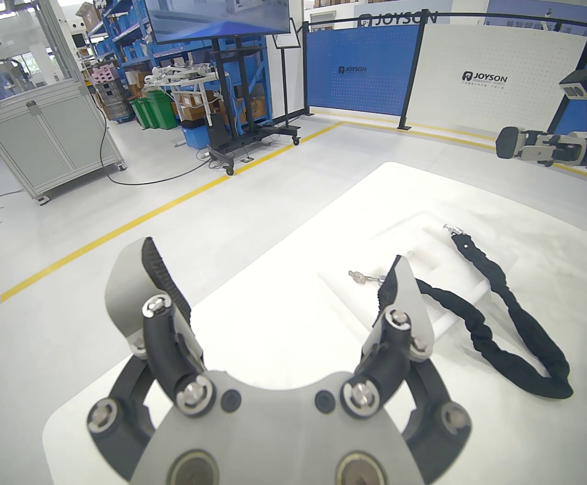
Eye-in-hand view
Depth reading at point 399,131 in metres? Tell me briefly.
Somewhere near 2.73 meters.
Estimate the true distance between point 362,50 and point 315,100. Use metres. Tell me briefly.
About 0.96 meters.
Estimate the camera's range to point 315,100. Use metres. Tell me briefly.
3.42 meters or so.
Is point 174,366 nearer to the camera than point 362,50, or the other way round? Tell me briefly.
Point 174,366 is closest.
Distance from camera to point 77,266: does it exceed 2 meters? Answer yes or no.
No
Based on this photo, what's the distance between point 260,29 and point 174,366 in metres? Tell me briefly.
I get 2.68 meters.
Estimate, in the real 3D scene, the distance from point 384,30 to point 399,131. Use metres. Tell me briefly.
It's about 1.12 meters.
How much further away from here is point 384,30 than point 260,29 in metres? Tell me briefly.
My estimate is 0.46 meters.
